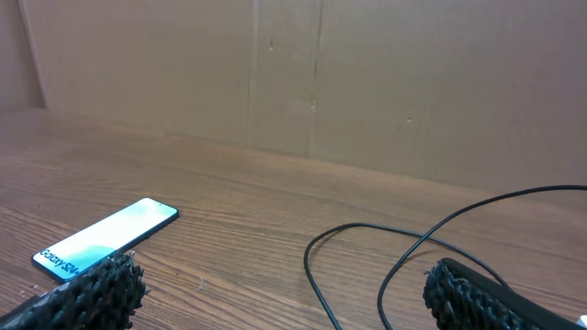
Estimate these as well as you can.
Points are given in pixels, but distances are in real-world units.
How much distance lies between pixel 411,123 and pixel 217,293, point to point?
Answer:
17.4in
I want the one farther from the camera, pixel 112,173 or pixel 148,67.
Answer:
Pixel 148,67
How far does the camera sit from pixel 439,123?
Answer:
21.2in
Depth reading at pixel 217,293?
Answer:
12.3in
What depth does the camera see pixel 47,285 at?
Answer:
12.2in
